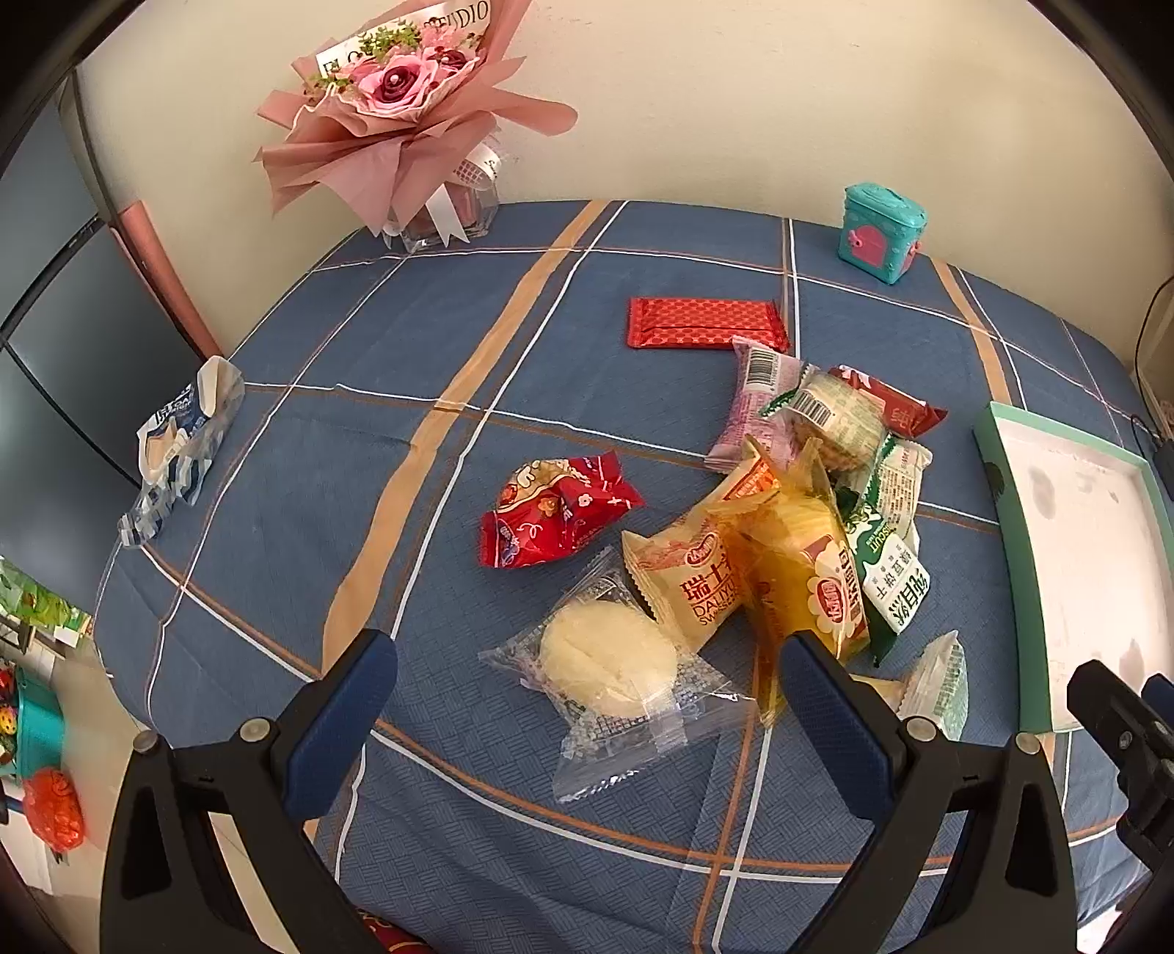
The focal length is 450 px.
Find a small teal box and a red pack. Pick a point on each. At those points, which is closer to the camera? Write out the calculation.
Small teal box: pixel (882, 230), depth ≈ 30.0 cm
Red pack: pixel (552, 505), depth ≈ 20.8 cm
Depths: 20.8 < 30.0
Answer: red pack
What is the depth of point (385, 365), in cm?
34.6
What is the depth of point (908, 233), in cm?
28.4
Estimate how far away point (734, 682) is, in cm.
19.3
